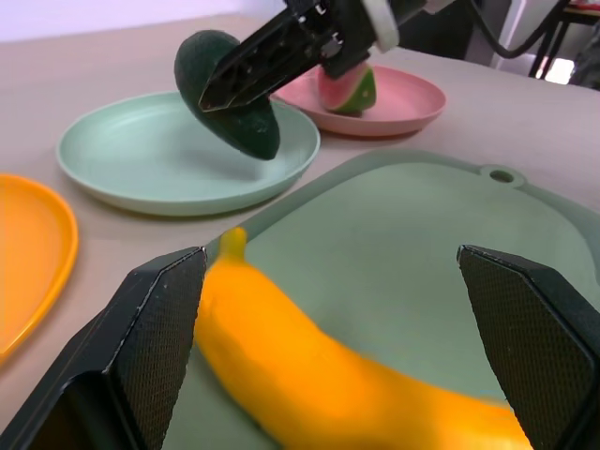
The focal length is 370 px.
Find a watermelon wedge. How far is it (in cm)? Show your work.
Pixel: (351, 94)
Edges: (317, 92), (375, 86)
Size in the image = sqrt((375 - 317)^2 + (92 - 86)^2) = 58 px
True size ≈ 5.7 cm
Depth = focal length * true size / size in the image = 370 * 5.7 / 58 = 36.4 cm
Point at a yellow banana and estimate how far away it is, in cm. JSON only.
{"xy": [361, 416], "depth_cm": 11.9}
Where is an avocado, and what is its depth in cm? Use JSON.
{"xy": [248, 127], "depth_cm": 24.3}
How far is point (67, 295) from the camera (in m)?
0.179
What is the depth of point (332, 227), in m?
0.234
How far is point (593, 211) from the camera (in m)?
0.264
